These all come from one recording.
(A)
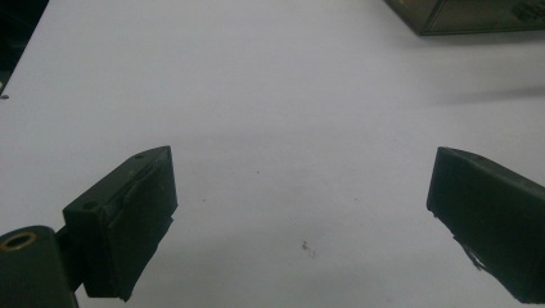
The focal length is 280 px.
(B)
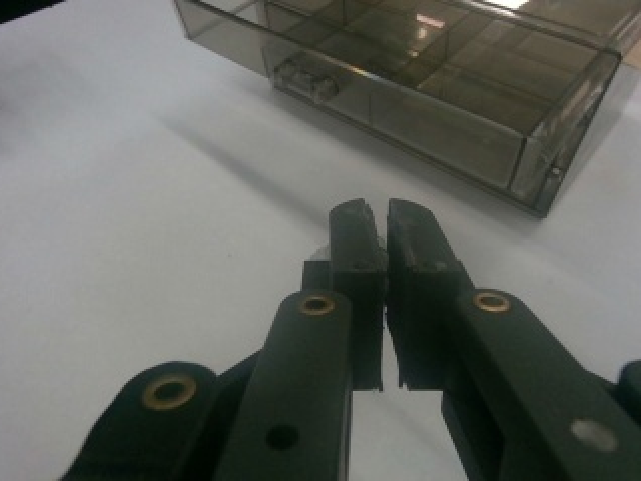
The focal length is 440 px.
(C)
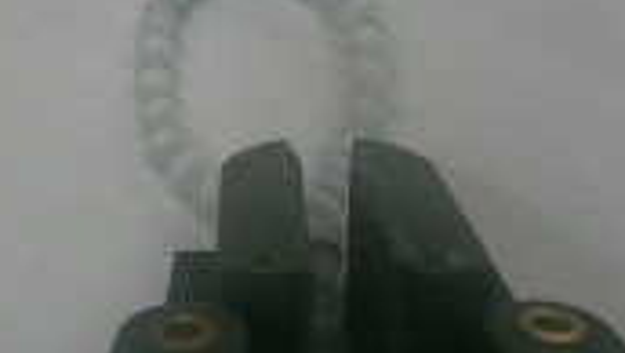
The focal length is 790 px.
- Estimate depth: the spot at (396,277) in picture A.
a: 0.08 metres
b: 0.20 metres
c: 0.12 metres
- c
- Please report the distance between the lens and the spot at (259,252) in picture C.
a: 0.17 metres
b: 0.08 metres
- b
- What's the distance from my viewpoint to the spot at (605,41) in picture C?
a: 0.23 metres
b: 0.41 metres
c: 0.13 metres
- c
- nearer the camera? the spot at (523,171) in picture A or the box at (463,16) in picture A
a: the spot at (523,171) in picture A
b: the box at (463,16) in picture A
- a
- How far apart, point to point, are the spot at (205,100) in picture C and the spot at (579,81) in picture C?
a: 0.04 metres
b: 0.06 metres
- b
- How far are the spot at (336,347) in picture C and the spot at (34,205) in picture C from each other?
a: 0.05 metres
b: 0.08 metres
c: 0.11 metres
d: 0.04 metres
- a
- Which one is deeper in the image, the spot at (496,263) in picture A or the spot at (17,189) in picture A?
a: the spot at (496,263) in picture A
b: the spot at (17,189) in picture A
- b
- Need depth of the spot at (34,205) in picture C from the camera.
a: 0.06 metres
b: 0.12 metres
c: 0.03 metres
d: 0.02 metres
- b
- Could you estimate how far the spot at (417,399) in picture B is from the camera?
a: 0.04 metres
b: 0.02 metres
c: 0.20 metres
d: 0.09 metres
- c
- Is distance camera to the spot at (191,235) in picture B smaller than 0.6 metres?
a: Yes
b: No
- a
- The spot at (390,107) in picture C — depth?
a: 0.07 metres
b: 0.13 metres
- b
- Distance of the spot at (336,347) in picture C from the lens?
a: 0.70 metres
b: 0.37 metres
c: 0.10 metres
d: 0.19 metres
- c
